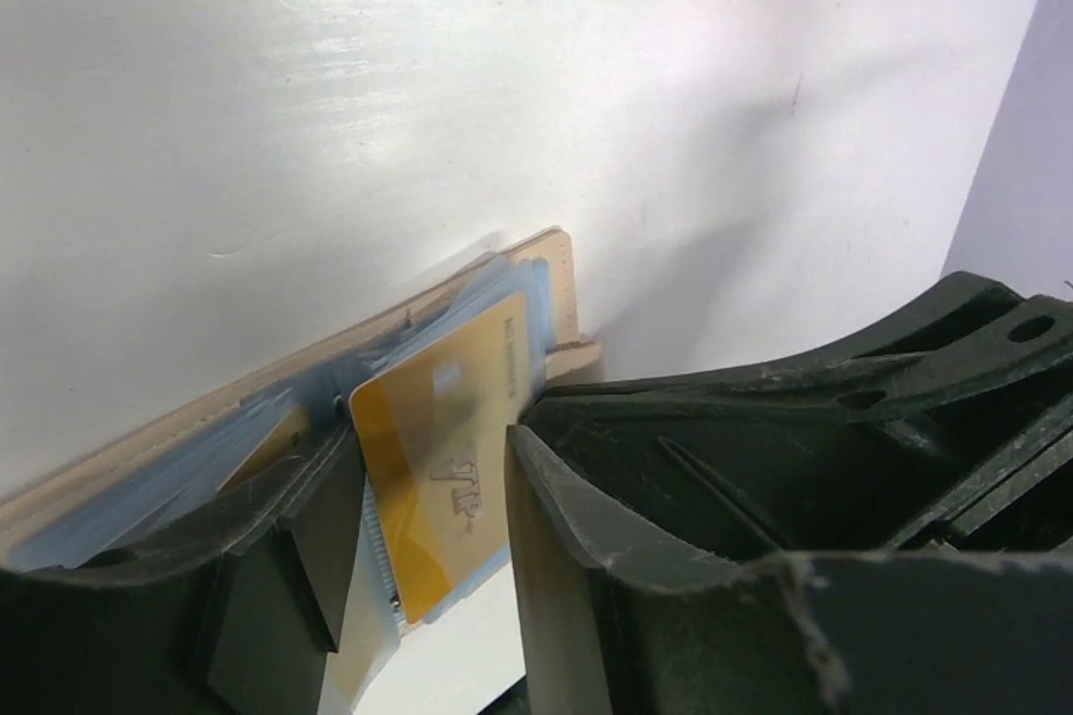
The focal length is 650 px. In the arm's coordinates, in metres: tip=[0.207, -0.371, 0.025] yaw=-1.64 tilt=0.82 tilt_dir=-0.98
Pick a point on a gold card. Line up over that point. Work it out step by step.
Gold card: at (443, 396)
Going straight down, the gripper lands at: (404, 420)
Gap right in the picture: about 0.012 m
Gap up in the picture: about 0.002 m
Picture right, in the arm's axes = (cos(yaw), sin(yaw)) = (cos(-1.64), sin(-1.64)) = (-0.069, -0.998)
Picture up, in the arm's axes = (-sin(yaw), cos(yaw)) = (0.998, -0.069)
Move = gap right * picture right + gap up * picture up = 0.012 * (-0.069, -0.998) + 0.002 * (0.998, -0.069) = (0.001, -0.012) m
Target = tip + move = (0.207, -0.371) + (0.001, -0.012) = (0.208, -0.383) m
Length of the move = sqrt(0.001^2 + (-0.012)^2) = 0.012 m
Lined up before the move (within 0.02 m)? 0.012 < 0.02, so yes
